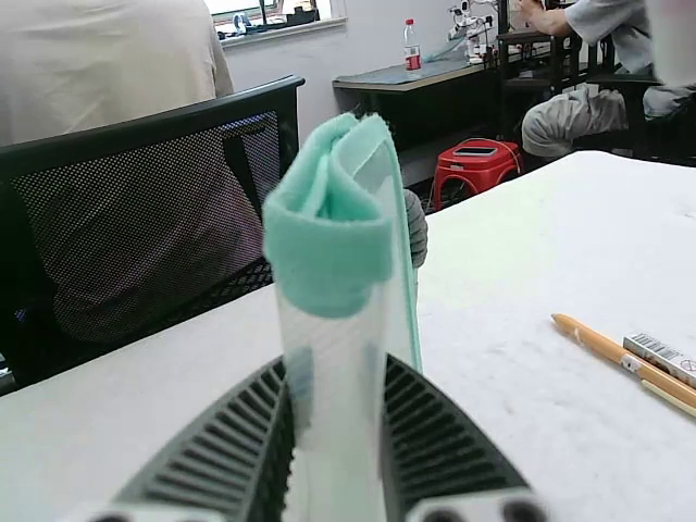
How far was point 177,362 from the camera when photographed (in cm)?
42.6

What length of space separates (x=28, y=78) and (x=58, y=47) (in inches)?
2.27

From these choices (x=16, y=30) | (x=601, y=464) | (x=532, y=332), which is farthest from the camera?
(x=16, y=30)

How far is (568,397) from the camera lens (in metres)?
0.333

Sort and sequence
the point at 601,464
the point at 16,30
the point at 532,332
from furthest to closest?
1. the point at 16,30
2. the point at 532,332
3. the point at 601,464

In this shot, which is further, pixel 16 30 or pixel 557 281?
pixel 16 30

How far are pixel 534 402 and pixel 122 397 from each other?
0.319 meters

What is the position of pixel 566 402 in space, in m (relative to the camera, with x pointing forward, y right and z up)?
(0.330, 0.144, -0.097)

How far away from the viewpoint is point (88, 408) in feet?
1.317

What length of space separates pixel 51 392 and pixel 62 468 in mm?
111

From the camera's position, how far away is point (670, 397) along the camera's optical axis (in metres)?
0.312

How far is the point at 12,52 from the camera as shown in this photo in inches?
25.29

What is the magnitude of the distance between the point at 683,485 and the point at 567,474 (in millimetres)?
58

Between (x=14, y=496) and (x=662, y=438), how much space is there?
1.375 feet

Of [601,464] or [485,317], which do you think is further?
[485,317]

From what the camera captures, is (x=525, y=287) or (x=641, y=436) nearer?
(x=641, y=436)

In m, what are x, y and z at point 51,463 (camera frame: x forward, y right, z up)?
(0.354, -0.216, -0.148)

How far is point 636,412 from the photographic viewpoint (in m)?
0.309

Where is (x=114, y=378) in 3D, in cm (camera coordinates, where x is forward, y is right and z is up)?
(42.8, -20.5, -10.5)

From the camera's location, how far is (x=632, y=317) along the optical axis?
395 mm

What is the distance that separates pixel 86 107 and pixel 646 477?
760mm

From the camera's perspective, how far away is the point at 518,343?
39.5 centimetres

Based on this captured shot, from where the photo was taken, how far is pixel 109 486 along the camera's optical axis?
0.321 metres
